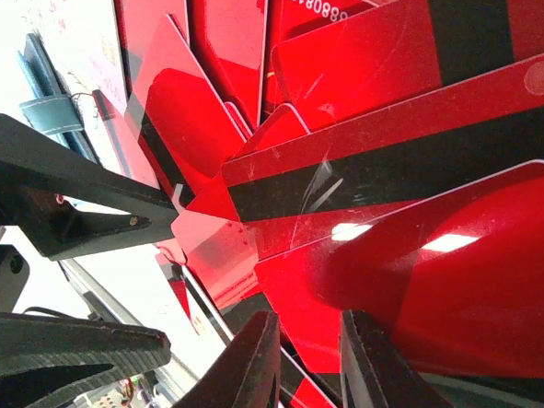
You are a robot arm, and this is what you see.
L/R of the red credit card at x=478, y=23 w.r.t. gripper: right
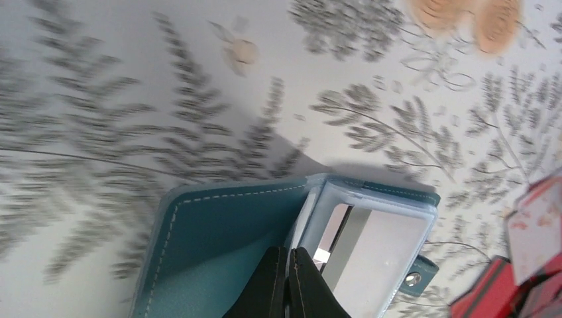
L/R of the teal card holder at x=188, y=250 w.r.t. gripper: left
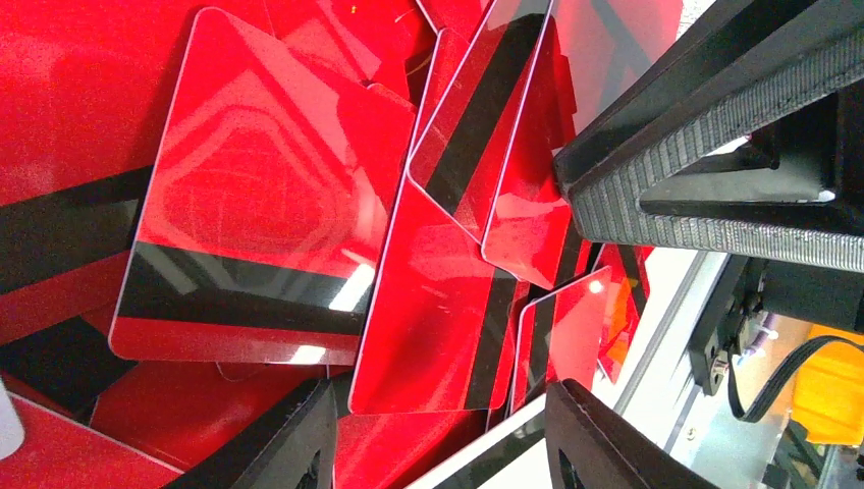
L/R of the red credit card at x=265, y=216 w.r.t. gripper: left
